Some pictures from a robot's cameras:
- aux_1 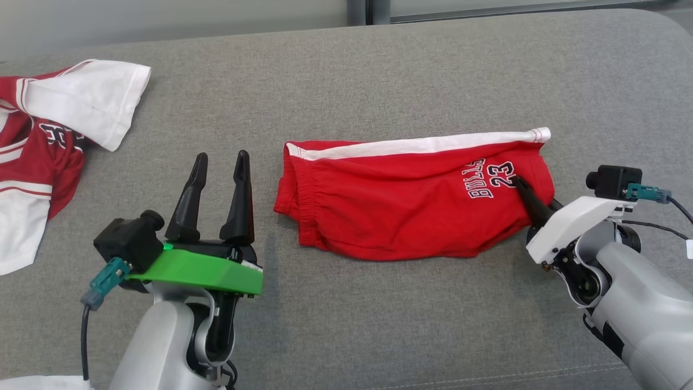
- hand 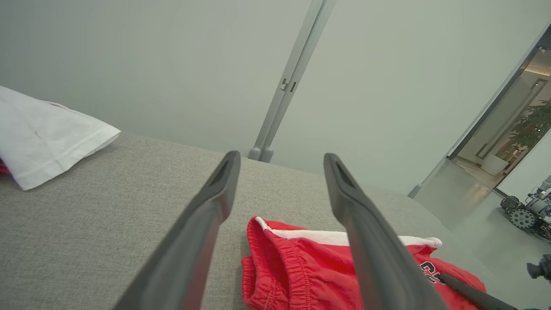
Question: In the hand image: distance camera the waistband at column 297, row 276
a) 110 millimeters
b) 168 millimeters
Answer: b)

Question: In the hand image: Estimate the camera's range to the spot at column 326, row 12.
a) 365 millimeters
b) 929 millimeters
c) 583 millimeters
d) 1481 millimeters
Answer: c)

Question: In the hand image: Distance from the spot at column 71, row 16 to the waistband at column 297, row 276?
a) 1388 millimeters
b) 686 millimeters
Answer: b)

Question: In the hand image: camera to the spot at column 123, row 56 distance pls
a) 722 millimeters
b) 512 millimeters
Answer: b)

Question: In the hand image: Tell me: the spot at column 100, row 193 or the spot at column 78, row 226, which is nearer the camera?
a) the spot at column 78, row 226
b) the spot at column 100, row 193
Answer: a)

